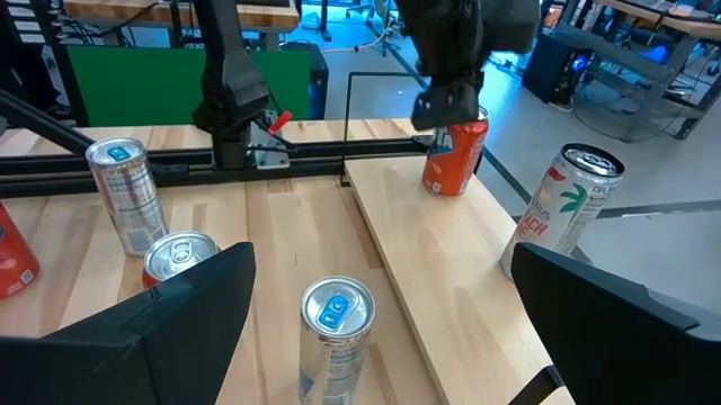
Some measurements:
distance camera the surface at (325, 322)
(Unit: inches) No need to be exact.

about 10 in

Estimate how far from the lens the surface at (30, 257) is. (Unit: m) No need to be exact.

about 0.39 m

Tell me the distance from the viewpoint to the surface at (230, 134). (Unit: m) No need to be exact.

about 0.52 m

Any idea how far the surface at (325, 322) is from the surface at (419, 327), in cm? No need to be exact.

about 14 cm

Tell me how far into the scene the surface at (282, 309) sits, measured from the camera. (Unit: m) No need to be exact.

about 0.40 m

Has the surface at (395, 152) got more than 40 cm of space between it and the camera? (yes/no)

yes

